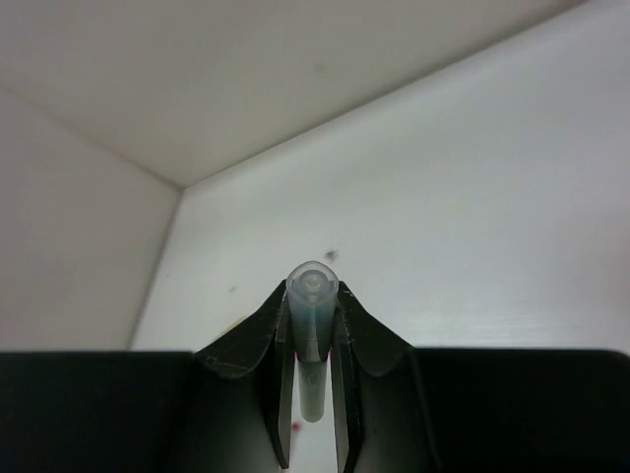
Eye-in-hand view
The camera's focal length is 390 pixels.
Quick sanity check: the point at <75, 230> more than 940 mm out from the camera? No.
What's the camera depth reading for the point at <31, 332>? About 641 mm.
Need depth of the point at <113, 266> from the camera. About 761 mm.
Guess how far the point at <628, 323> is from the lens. About 278 mm.
